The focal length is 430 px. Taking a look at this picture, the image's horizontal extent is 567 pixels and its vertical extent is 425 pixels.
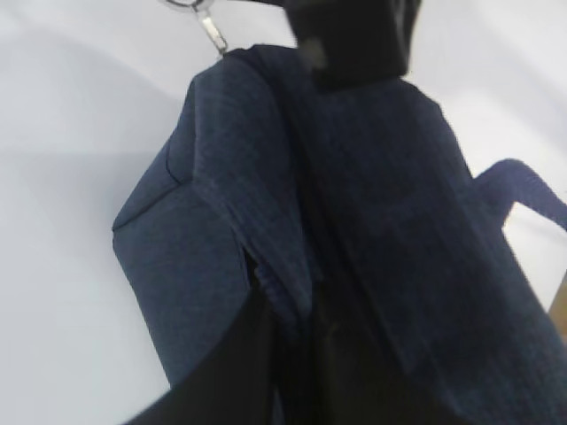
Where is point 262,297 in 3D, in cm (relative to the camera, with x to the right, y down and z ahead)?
(-0.5, 2.4, 10.5)

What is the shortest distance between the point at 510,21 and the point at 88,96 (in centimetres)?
36.0

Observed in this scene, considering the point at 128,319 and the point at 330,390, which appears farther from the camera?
the point at 128,319

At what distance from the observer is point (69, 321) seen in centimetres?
26.1

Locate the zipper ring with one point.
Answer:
[205,21]

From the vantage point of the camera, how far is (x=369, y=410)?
0.210 feet

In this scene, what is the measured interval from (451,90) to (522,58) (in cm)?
8.9

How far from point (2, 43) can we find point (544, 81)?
42.6 centimetres

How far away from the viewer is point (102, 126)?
27.2 cm

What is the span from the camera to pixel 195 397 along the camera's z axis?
0.222 feet

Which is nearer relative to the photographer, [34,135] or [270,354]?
[270,354]

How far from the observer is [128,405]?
0.871 feet

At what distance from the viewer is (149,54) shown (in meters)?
0.283

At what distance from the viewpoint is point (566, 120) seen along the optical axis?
0.400 metres

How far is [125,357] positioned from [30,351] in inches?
2.05

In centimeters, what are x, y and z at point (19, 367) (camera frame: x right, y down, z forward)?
(-15.1, 9.7, 25.1)

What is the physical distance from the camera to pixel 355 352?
82 mm

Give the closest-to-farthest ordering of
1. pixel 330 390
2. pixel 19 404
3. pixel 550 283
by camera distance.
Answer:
pixel 330 390
pixel 19 404
pixel 550 283
